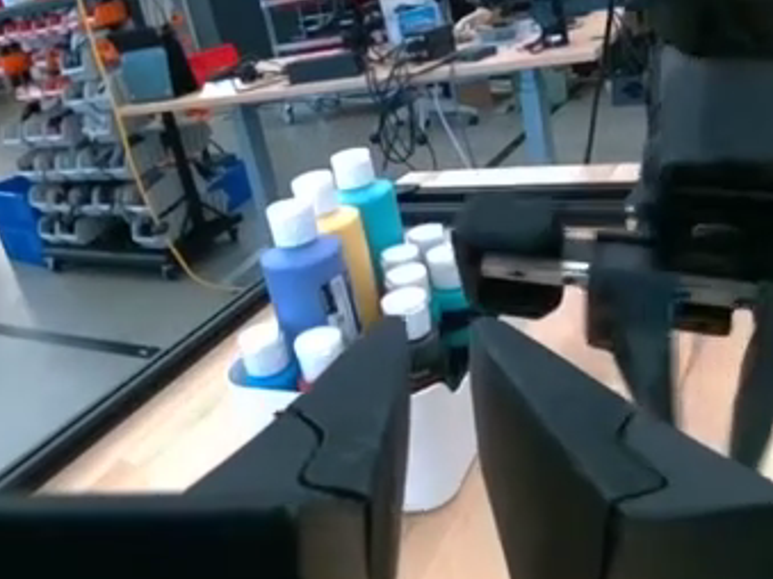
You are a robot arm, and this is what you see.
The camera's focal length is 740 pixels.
Tell me the distance from the camera to the white cap at x=290, y=213. Give it in inches. Roughly is fine.
Answer: 17 inches
is the white cap at x=290, y=213 on the gripper's right side
Yes or no?
Answer: no
